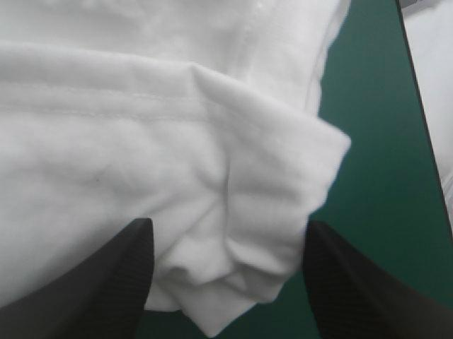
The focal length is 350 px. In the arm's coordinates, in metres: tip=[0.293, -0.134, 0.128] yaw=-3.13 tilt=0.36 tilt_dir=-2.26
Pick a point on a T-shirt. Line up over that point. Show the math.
T-shirt: at (177, 141)
Going straight down, the gripper lands at: (223, 236)
Error right in the image ~ -0.017 m
Error up in the image ~ 0.034 m
Image right, in the arm's axes = (cos(yaw), sin(yaw)) = (cos(-3.13), sin(-3.13)) = (-1.000, -0.012)
Image up, in the arm's axes = (-sin(yaw), cos(yaw)) = (0.012, -1.000)
Move = error right * image right + error up * image up = -0.017 * (-1.000, -0.012) + 0.034 * (0.012, -1.000) = (0.017, -0.034) m
New position = tip + move = (0.293, -0.134) + (0.017, -0.034) = (0.310, -0.168) m
Length of the move = sqrt(0.017**2 + (-0.034)**2) = 0.038 m
Lined up already (within 0.02 m)? 0.038 >= 0.02, so no
